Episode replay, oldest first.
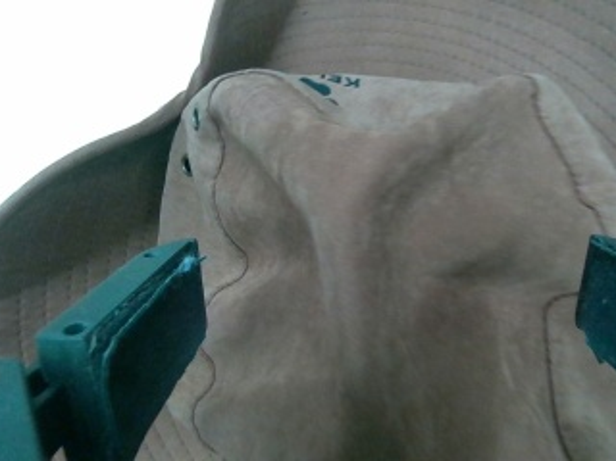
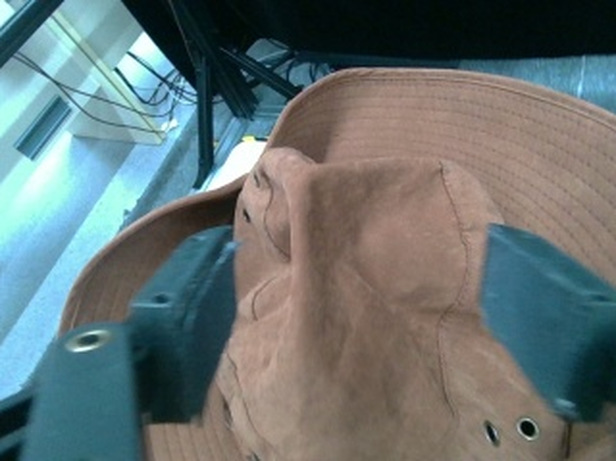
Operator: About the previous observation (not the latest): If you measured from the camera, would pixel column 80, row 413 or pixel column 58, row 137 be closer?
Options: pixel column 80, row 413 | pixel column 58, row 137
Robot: pixel column 80, row 413
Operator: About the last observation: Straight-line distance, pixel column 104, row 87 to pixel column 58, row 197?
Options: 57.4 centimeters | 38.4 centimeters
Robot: 57.4 centimeters
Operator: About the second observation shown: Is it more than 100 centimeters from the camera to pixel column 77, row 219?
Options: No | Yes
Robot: Yes
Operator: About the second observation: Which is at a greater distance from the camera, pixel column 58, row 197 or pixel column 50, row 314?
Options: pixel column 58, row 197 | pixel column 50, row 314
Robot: pixel column 58, row 197
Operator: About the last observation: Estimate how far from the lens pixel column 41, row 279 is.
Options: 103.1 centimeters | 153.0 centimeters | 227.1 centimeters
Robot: 153.0 centimeters
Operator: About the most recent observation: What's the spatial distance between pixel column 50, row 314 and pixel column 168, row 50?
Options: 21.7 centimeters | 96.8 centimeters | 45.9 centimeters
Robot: 96.8 centimeters
